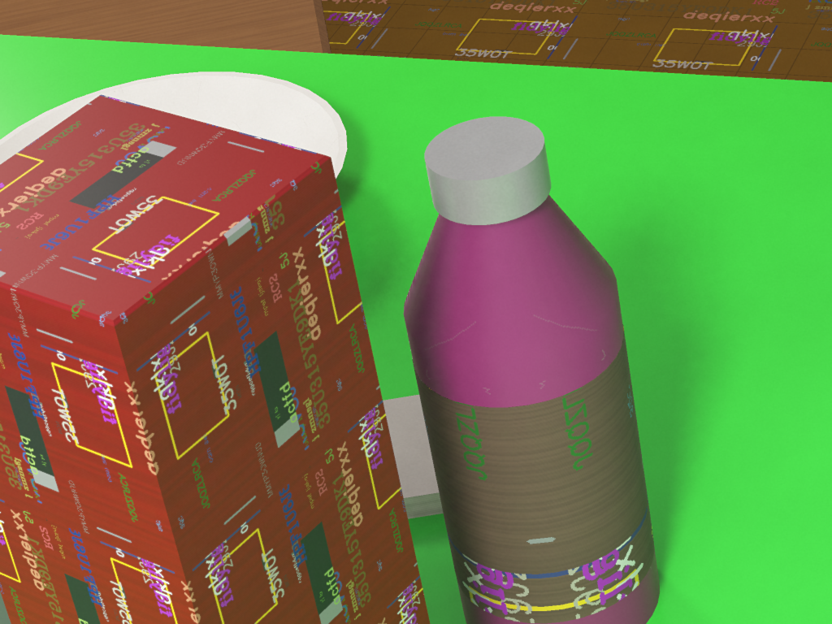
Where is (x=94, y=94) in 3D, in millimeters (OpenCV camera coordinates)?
(-121, -82, 938)

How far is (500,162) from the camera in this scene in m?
0.607

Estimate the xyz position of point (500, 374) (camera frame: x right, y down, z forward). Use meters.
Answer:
(0.021, 0.016, 0.619)

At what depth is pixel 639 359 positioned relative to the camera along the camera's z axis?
0.782 metres

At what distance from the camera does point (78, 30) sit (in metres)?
1.987

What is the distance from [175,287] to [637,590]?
0.709 ft

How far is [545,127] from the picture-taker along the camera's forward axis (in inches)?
35.83

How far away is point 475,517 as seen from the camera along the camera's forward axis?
0.652 metres

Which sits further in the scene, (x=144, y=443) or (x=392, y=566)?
(x=392, y=566)

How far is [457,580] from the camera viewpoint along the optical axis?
2.244 feet

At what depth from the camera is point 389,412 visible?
76.7 centimetres

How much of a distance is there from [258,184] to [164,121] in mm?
41

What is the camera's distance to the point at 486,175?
0.603 m

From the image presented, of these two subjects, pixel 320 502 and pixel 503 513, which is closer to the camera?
pixel 320 502

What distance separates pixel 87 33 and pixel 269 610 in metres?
1.471

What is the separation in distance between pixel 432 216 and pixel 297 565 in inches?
12.88

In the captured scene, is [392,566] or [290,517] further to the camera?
[392,566]
